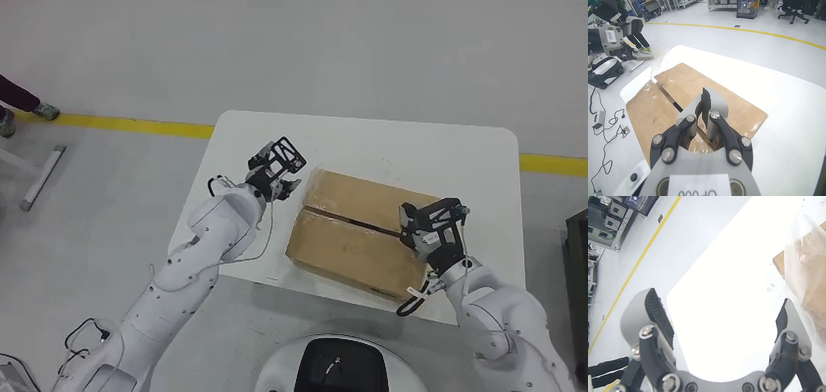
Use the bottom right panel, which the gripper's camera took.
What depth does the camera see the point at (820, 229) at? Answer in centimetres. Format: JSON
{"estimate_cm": 15.0}
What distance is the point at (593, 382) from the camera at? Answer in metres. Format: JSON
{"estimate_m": 1.656}
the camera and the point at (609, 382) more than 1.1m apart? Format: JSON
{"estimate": true}
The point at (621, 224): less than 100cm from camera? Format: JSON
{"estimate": false}
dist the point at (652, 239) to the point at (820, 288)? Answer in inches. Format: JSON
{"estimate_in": 97.3}
